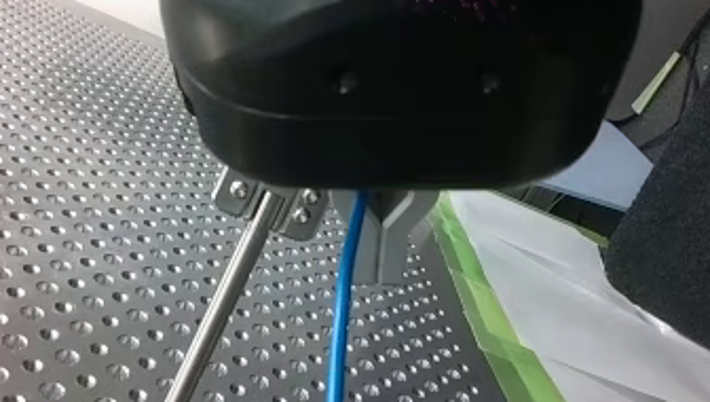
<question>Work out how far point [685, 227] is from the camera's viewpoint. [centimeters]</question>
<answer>Depth: 75.0 cm.</answer>
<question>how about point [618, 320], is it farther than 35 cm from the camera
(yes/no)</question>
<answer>yes</answer>
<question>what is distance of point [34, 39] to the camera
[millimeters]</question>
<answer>Point [34, 39] sits about 564 mm away.</answer>
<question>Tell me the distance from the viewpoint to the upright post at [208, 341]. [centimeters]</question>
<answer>The depth is 20.0 cm.</answer>
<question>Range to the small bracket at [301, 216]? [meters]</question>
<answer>0.185 m from the camera.</answer>
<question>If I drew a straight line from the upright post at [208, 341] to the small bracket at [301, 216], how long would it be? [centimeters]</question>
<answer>Approximately 5.3 cm.</answer>
